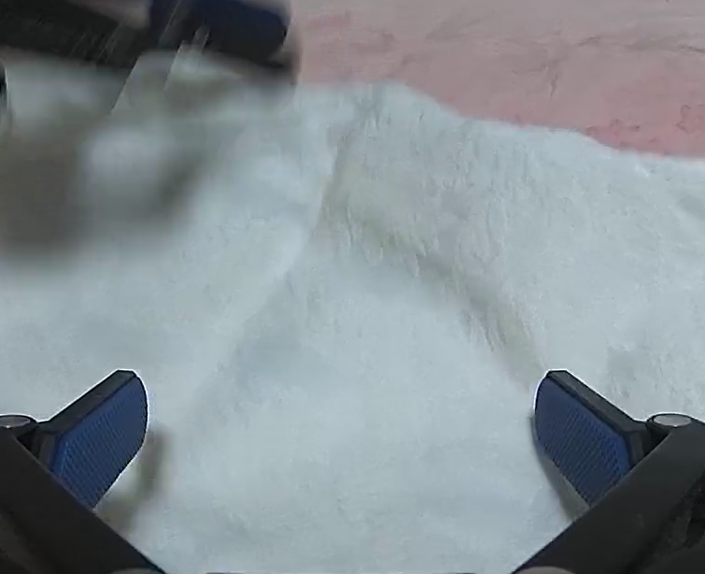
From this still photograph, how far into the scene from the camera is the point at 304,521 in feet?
0.503

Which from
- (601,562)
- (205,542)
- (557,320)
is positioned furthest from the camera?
(557,320)

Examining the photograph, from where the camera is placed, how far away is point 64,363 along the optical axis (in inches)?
8.06

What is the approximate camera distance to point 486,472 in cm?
15.5

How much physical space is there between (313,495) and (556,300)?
8.4 cm

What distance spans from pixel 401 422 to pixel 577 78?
8.72 inches

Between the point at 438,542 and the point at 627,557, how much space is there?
86 millimetres

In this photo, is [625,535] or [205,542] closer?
[625,535]

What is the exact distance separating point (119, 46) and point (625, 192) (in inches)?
6.15

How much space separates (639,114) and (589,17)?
0.402ft

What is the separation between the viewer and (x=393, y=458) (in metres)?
0.163

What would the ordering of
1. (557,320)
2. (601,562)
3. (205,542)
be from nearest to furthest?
(601,562)
(205,542)
(557,320)

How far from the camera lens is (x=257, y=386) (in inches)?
7.30

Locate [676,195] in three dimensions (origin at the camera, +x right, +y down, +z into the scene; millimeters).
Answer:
(100, -27, 198)

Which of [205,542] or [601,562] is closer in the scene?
[601,562]

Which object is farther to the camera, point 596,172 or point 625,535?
point 596,172

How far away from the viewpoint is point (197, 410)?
18.2 centimetres

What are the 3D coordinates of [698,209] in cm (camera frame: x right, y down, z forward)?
(10.6, -2.2, 19.5)

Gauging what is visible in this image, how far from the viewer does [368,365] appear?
7.33 inches

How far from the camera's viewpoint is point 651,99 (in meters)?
0.289

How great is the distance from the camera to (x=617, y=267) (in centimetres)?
19.1

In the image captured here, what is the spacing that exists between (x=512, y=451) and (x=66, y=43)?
15.8 cm

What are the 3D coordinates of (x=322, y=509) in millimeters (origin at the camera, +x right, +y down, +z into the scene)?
(-7, 51, 155)
